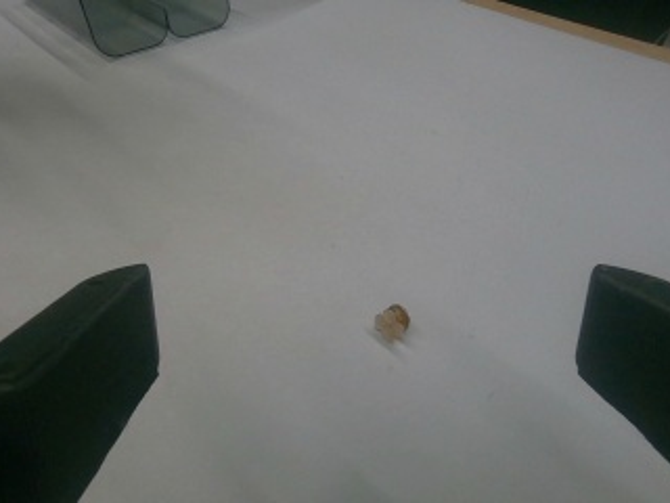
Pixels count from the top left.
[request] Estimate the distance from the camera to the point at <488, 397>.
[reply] around 6.3 in
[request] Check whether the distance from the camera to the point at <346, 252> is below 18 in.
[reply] yes
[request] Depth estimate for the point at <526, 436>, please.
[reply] around 6.0 in
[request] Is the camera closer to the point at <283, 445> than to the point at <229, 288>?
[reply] yes
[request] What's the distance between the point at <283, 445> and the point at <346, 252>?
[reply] around 3.6 in
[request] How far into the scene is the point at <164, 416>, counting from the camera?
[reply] around 5.9 in
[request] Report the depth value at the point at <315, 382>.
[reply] around 6.3 in
